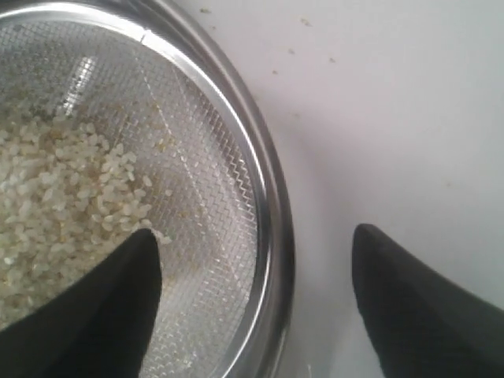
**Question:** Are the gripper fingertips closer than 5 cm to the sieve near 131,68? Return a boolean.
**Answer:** False

